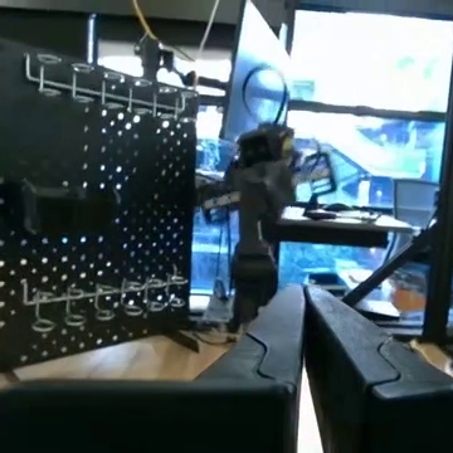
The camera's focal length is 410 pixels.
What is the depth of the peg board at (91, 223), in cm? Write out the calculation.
Actual span: about 38.7 cm
Edges: (91, 66), (91, 349)
Apparent span = 349 - 66 = 283 px
Distance from the camera = focal length * actual span / apparent span = 410 * 38.7 / 283 = 56.1 cm
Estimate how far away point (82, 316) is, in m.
0.561
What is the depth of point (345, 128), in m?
3.489
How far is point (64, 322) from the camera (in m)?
0.547
